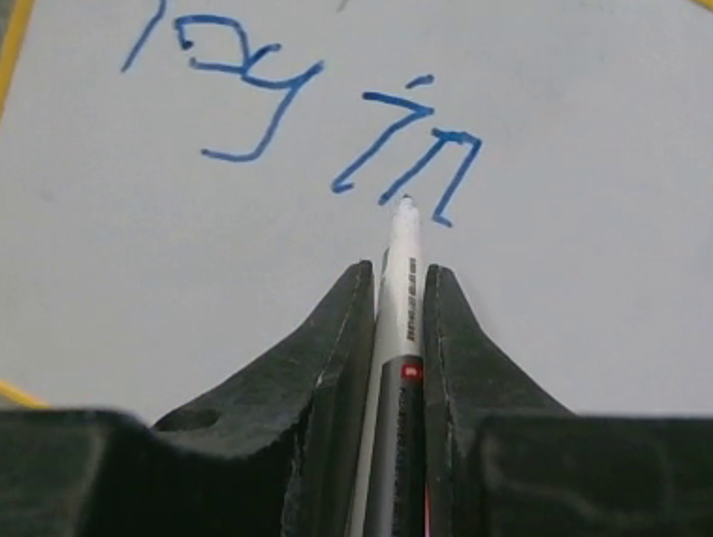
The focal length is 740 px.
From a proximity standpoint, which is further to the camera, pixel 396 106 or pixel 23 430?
pixel 396 106

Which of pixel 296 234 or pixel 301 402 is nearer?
pixel 301 402

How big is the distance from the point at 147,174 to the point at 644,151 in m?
0.18

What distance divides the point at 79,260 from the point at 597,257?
20.0cm

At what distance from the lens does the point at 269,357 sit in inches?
4.00

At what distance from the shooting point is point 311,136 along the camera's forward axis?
0.27m

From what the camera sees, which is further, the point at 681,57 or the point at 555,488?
the point at 681,57

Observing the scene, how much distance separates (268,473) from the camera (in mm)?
57

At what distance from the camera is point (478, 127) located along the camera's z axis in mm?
253

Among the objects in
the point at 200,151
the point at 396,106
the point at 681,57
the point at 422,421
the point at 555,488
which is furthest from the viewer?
the point at 200,151

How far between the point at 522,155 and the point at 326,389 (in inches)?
7.18

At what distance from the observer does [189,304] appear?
0.30 m

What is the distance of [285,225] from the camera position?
0.28 metres

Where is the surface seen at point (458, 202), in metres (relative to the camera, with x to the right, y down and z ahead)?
(0.037, -0.024, 0.265)

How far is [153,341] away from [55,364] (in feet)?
0.15

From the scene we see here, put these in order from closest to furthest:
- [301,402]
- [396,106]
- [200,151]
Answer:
1. [301,402]
2. [396,106]
3. [200,151]

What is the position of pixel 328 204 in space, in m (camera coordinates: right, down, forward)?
(-0.010, -0.024, 0.275)

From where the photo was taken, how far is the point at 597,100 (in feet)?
0.79

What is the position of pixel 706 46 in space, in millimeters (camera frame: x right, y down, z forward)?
(114, -72, 226)

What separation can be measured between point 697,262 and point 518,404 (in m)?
0.20

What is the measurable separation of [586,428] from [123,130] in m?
0.27

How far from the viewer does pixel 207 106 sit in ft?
0.88

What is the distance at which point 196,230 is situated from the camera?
289 millimetres
